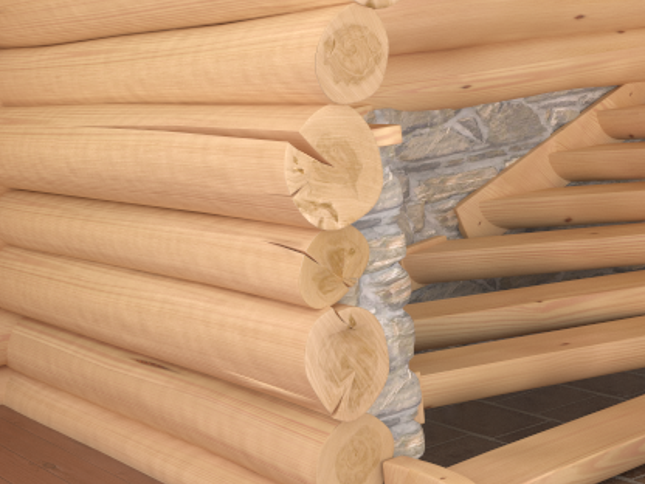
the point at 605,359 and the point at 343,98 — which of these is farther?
the point at 605,359

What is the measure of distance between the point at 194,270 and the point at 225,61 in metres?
0.90

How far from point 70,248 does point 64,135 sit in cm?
63

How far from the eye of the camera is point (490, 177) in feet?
23.8

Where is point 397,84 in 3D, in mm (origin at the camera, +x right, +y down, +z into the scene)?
(370, -775, 6758)

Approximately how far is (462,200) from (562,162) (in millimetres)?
647

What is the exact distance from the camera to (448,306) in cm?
648

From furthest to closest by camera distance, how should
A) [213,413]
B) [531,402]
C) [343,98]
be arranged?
[531,402] > [213,413] > [343,98]

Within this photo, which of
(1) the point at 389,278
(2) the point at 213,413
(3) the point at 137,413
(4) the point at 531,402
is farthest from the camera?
(4) the point at 531,402

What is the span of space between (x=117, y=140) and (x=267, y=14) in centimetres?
105

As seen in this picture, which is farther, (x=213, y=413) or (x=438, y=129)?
(x=438, y=129)

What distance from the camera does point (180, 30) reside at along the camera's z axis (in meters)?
5.89

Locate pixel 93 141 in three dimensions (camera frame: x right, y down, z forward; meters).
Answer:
(-1.03, -0.45, 6.13)

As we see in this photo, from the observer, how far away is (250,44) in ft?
17.1

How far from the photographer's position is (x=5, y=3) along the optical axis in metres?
7.05

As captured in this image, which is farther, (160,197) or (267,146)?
(160,197)

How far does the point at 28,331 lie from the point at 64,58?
164 cm

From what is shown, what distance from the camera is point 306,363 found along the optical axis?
5.00m

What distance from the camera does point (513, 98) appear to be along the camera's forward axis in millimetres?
7289

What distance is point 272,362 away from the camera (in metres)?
5.20

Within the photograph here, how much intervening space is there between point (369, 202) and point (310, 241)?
27 centimetres

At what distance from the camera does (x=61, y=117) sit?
6.64 meters

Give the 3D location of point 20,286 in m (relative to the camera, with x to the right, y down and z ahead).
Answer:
(-1.60, 0.24, 7.29)
